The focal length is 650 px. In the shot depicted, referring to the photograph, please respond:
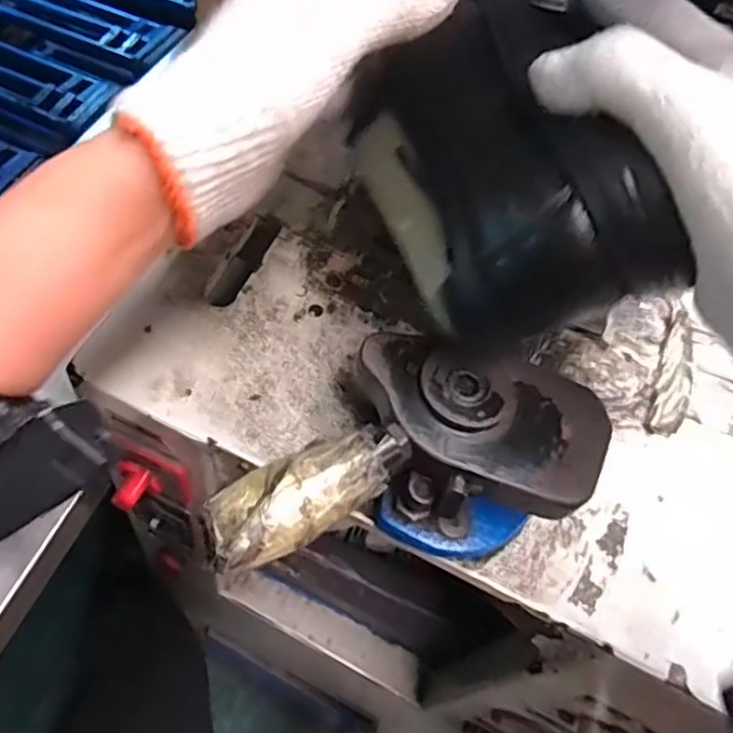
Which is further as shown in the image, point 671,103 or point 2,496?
point 2,496

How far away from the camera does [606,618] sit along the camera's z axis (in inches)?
13.47

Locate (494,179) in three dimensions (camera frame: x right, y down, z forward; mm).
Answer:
(50, -75, 259)

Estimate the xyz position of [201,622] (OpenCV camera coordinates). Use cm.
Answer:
(-21.6, 32.4, 87.2)

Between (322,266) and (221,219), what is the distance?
177 mm

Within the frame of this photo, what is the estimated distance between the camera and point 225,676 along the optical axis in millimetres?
1110

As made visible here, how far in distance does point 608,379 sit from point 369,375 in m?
0.17

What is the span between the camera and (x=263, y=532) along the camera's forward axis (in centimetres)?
26.3

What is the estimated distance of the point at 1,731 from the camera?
0.97 meters

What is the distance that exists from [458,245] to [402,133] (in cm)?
6.2

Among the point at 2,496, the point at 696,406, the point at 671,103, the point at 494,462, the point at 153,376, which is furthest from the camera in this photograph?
the point at 696,406

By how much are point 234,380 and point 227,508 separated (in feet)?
0.38

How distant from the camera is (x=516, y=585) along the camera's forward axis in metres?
0.34

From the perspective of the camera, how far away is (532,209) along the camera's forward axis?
24.8cm

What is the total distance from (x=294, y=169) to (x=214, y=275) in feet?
0.36

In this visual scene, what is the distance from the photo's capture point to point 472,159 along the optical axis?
26.6 centimetres

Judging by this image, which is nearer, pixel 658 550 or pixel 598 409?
pixel 598 409

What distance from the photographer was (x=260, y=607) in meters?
0.67

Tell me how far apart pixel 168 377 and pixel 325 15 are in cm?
21.8

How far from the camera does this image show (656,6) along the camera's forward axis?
0.26 meters

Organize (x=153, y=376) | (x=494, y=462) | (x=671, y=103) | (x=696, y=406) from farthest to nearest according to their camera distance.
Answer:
(x=696, y=406)
(x=153, y=376)
(x=494, y=462)
(x=671, y=103)

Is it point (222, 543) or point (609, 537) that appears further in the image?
point (609, 537)

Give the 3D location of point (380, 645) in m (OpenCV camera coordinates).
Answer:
(0.009, 0.262, 0.676)
